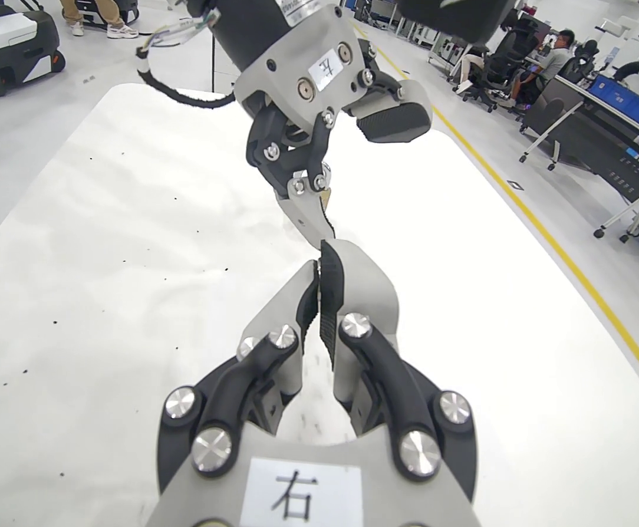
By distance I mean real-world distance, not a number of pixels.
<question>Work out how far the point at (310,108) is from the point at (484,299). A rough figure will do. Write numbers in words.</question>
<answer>twenty-five centimetres</answer>
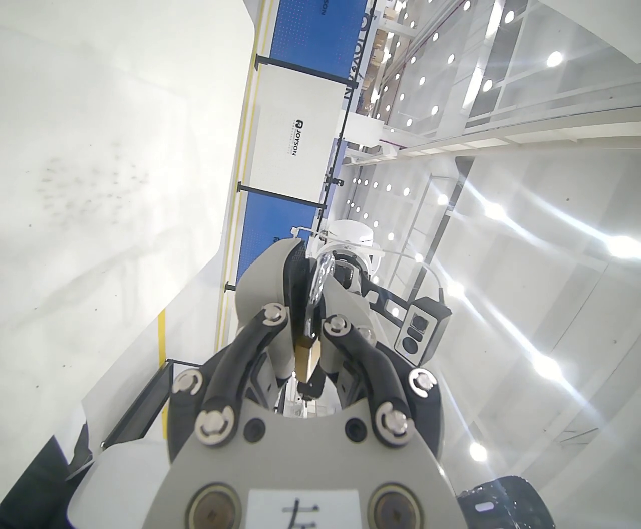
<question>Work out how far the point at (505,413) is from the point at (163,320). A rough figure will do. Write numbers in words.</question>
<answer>seven hundred seventy-one centimetres</answer>
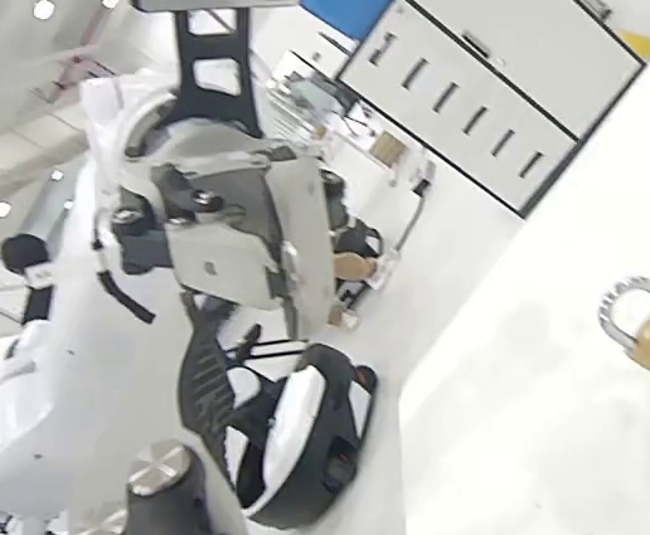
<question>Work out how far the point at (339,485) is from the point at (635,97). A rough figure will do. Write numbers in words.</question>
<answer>two hundred twenty-two centimetres</answer>
